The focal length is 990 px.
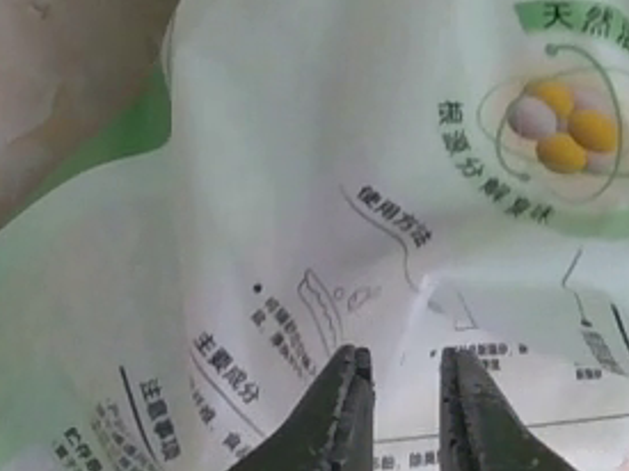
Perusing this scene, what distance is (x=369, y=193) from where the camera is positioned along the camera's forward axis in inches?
7.18

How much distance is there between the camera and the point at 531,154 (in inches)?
6.66

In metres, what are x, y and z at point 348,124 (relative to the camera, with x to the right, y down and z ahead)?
(0.007, -0.020, 0.182)

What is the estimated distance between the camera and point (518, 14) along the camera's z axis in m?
0.164

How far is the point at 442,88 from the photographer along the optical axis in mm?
169

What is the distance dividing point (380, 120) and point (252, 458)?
0.089m

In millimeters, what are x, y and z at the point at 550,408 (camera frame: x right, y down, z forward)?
(46, 33, 188)

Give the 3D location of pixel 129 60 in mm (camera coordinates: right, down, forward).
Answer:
(-59, -57, 331)

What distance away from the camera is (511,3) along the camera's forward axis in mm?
163

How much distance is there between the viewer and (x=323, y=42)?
18.0 cm

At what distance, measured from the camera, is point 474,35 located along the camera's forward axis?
0.166 metres

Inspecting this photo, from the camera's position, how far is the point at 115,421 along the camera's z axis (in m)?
0.224

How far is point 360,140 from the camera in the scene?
18.1cm
